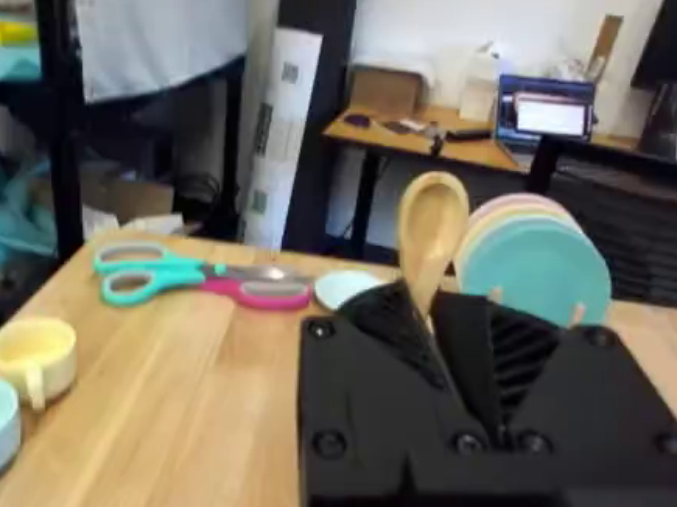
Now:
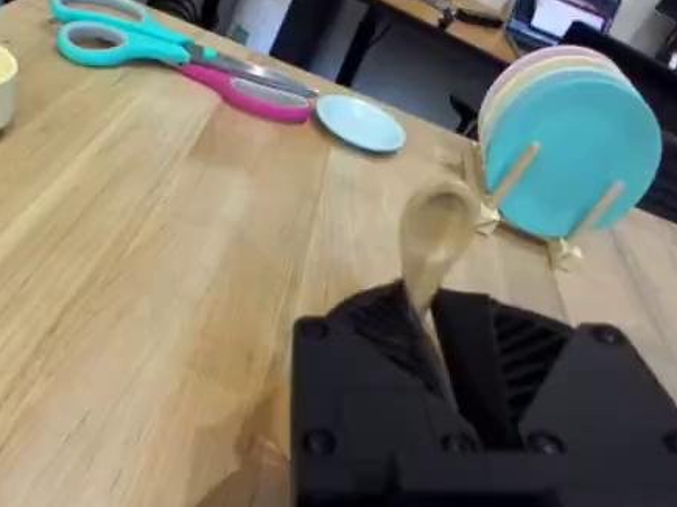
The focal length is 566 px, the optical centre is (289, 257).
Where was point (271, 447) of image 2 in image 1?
out of view
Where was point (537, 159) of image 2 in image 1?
[506, 299]
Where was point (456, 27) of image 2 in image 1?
[449, 148]
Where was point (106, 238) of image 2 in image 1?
[158, 460]
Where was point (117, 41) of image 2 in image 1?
[147, 279]
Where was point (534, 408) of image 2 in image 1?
on the gripper
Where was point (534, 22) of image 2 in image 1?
[519, 125]
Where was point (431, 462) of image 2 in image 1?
on the gripper
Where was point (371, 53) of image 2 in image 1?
[378, 188]
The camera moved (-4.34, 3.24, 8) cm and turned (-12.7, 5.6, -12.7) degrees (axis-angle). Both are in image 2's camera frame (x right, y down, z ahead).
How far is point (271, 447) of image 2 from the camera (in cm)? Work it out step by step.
In image 1: out of view, so can't triangulate
Estimated depth ≈ 23.2 cm
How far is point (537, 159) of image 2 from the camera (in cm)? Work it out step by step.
In image 1: (506, 299)
Lens distortion: small
With the camera's turn undone = (506, 299) rotated by (12.7, -5.6, 12.7) degrees = (445, 214)
Disparity in x = 445 - 537 = -92 px
Pixels from centre = 445 - 289 = 156 px
Depth = (focal length * move right - pixels from centre * move ahead) / disparity = (566 * (-4.34) - 156 * 8) / (-92) = (-2456.44 - 1248) / (-92) = -3704.44 / (-92) = 40.3 cm
